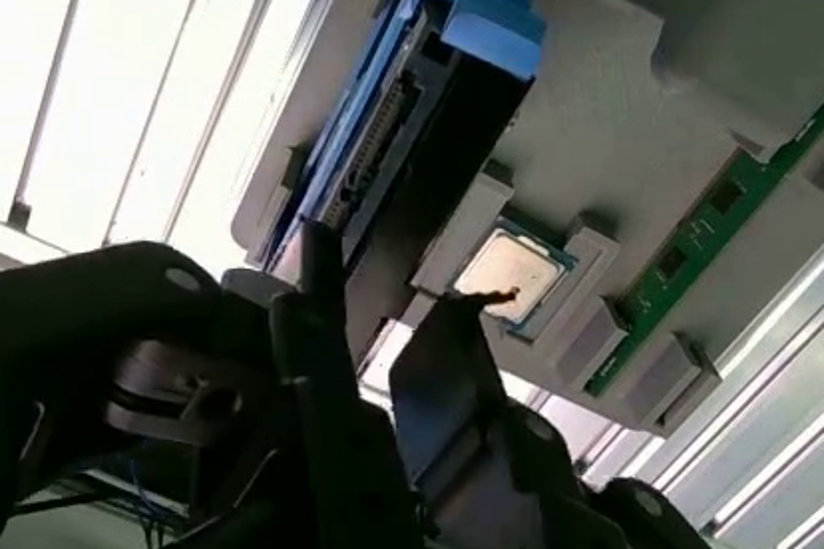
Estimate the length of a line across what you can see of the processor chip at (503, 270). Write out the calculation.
Actual span ≈ 3.2 cm
Opposite edges: (477, 251), (541, 299)
Span in pixels = √((541 − 477)² + (299 − 251)²) = 80 px
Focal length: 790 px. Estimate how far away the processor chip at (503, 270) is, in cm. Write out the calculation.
Depth = focal length × actual span ÷ span in pixels = 790 × 3.2 ÷ 80 = 31.6 cm
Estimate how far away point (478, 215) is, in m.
0.29
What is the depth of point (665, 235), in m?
0.30
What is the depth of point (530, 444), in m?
0.12
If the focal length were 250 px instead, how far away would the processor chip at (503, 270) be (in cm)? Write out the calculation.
Depth = focal length × actual span ÷ span in pixels = 250 × 3.2 ÷ 80 = 10.0 cm
